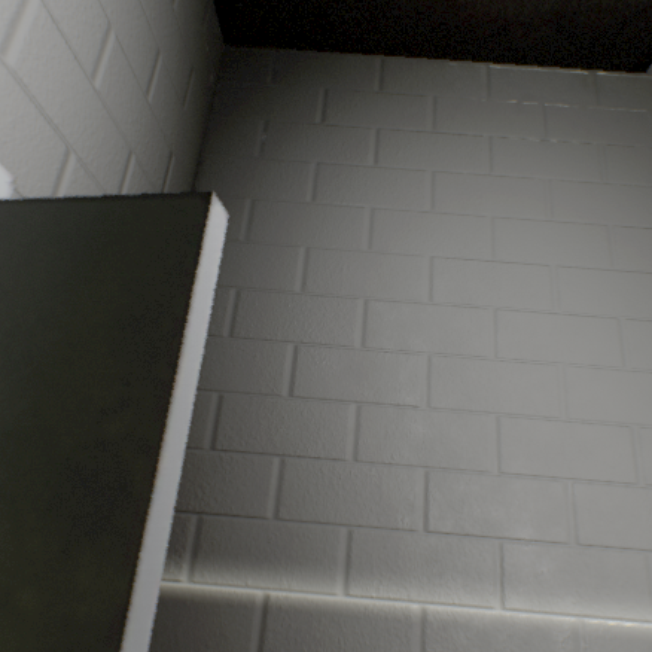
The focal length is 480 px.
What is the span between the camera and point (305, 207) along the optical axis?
161 centimetres

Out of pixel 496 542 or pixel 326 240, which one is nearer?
pixel 496 542

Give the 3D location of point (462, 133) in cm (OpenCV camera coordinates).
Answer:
(49, -69, 170)

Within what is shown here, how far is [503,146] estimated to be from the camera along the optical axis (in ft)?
5.50

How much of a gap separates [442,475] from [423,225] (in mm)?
797

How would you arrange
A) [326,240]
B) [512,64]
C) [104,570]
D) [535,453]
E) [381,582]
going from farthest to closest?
[512,64] > [326,240] > [535,453] > [381,582] > [104,570]

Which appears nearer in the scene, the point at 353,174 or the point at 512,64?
the point at 353,174

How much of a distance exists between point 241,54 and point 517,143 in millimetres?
1087

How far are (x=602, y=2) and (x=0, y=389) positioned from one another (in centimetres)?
199

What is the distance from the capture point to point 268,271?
5.02 feet

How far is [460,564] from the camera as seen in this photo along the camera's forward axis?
122 centimetres

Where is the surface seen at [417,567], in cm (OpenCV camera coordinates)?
(24, 63, 122)

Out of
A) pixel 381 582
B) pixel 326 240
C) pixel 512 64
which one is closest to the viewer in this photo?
pixel 381 582

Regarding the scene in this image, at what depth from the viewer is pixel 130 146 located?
119 cm

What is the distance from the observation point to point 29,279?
61cm

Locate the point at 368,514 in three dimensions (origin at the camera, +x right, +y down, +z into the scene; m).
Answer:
(0.12, 0.51, 1.27)

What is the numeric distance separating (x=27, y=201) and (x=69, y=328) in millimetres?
216

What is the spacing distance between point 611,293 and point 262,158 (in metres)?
1.24

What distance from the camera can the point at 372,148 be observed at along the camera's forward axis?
5.54ft

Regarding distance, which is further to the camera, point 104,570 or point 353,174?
point 353,174

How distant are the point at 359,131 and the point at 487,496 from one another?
1.28 metres

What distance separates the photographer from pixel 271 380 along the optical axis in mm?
1406

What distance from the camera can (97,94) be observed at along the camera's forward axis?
1.04 m
